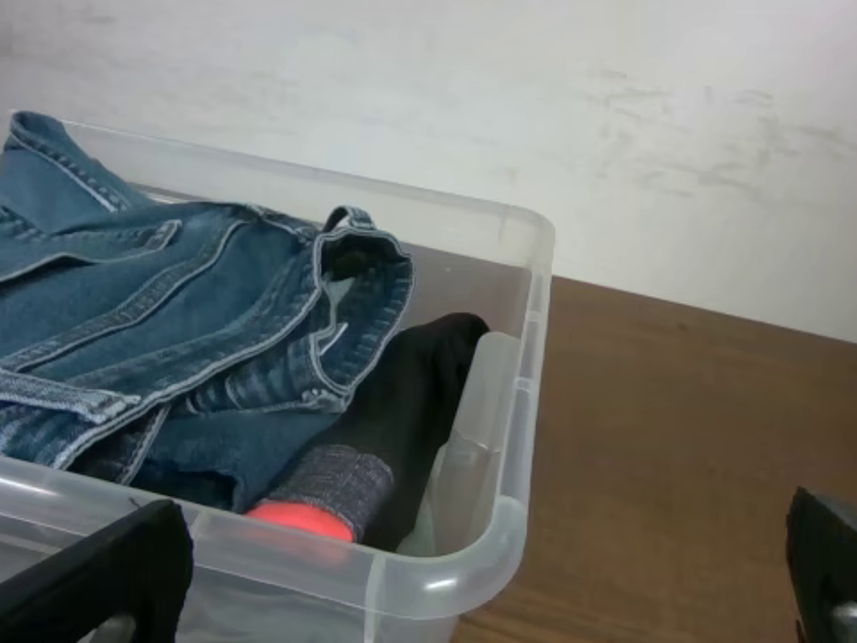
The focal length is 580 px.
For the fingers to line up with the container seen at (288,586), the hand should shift four centimetres to the left.
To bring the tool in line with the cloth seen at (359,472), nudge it left.
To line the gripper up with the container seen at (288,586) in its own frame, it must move four centimetres down.
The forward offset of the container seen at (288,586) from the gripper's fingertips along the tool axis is two centimetres.
